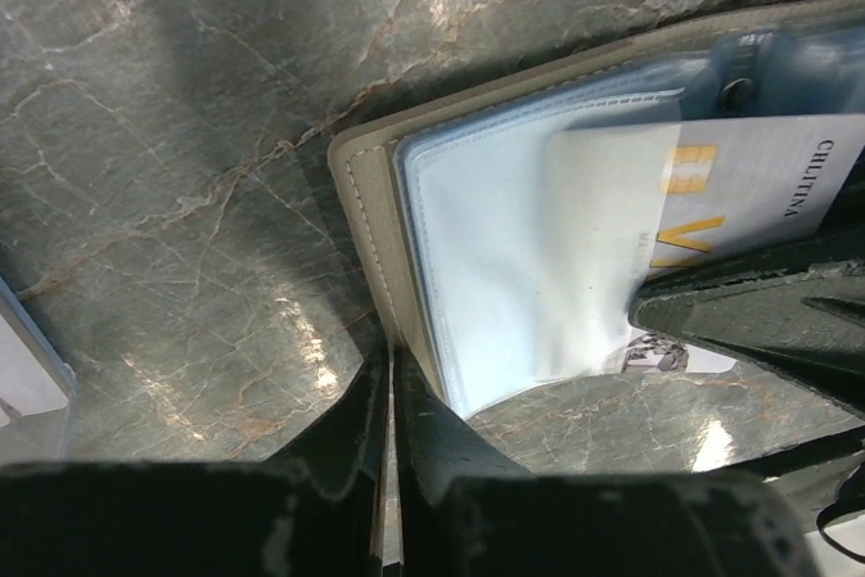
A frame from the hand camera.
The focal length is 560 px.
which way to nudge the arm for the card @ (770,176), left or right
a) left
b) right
b
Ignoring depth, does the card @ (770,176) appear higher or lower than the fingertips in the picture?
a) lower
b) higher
b
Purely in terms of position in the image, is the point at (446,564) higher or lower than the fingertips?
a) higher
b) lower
b
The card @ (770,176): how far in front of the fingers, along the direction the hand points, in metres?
0.006 metres
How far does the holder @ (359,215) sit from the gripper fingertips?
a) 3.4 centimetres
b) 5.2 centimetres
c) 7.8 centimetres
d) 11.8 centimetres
b
